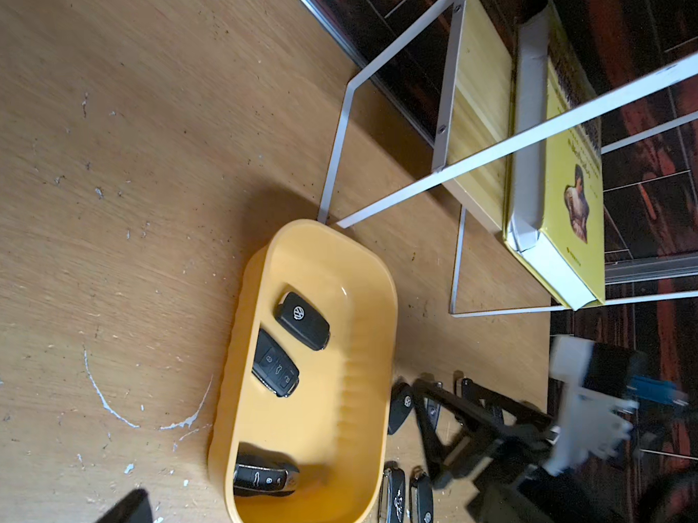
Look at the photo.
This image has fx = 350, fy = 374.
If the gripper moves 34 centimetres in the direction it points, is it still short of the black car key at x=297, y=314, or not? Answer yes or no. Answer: No.
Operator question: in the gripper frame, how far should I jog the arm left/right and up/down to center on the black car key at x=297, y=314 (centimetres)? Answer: left 1.7 / down 7.8
